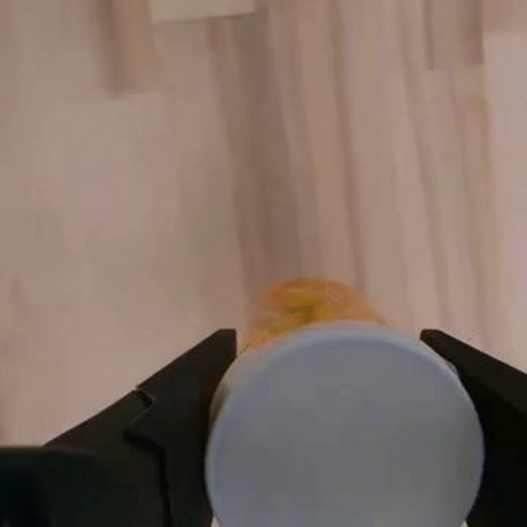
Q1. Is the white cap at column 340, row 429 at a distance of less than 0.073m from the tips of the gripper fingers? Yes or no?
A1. Yes.

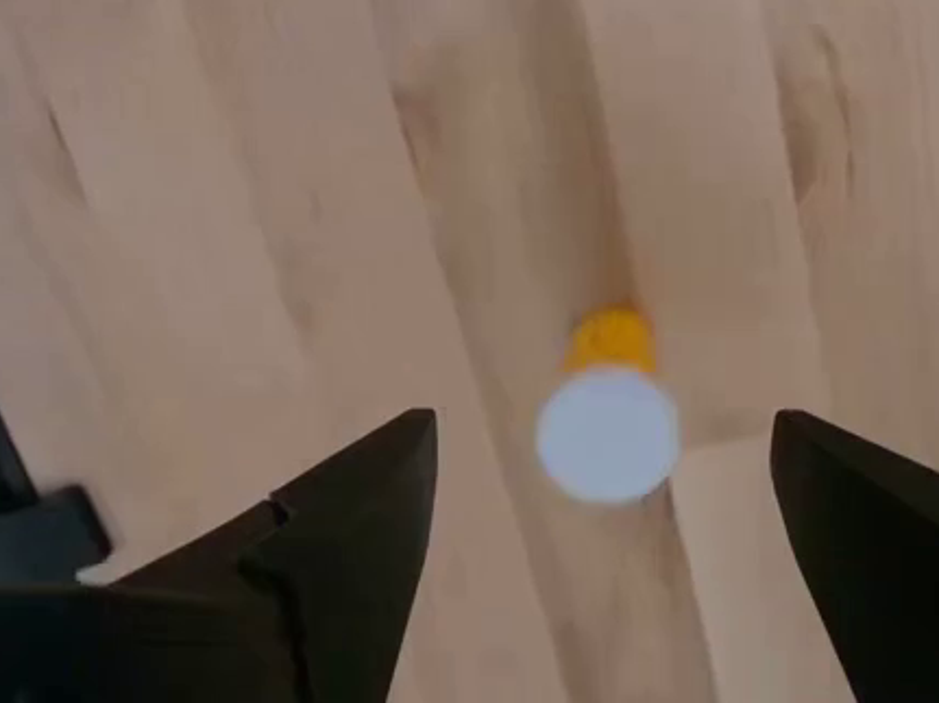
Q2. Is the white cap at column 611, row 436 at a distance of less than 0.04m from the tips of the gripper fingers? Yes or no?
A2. Yes.

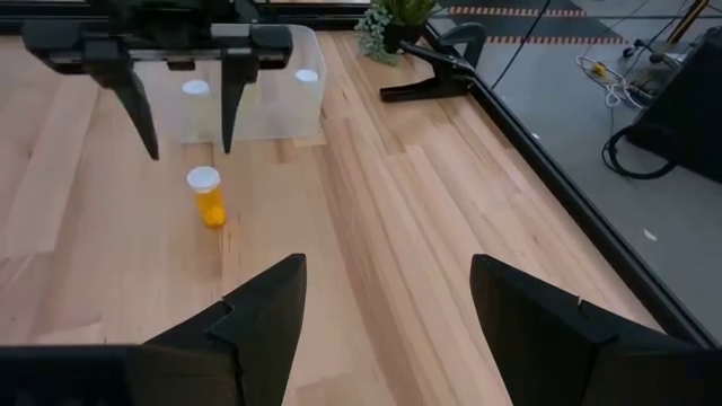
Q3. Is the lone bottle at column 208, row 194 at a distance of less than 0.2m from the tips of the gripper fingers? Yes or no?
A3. No.

